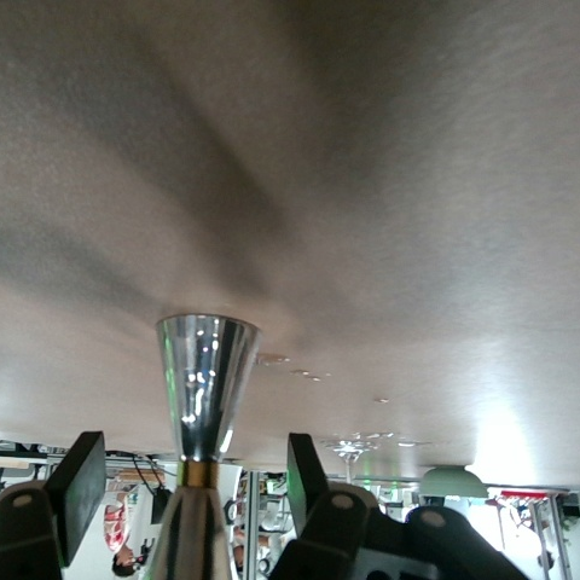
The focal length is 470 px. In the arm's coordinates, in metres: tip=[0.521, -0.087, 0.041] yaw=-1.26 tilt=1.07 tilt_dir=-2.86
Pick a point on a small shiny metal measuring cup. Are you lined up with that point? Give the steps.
Small shiny metal measuring cup: pixel (206, 369)
Where the gripper would land if lowered straight down: (194, 472)
Offset right in the picture ≈ 0.003 m
Offset up in the picture ≈ 0.015 m
Picture right, in the arm's axes = (cos(yaw), sin(yaw)) = (cos(-1.26), sin(-1.26)) = (0.306, -0.952)
Picture up, in the arm's axes = (-sin(yaw), cos(yaw)) = (0.952, 0.306)
Move = offset right · picture right + offset up · picture up = 0.003 · (0.306, -0.952) + 0.015 · (0.952, 0.306) = (0.015, 0.002) m
Target = tip + move = (0.521, -0.087) + (0.015, 0.002) = (0.536, -0.085) m
Length of the move = √(0.015² + 0.002²) = 0.015 m
Lined up (within 0.02 m)? 0.015 < 0.02, so yes
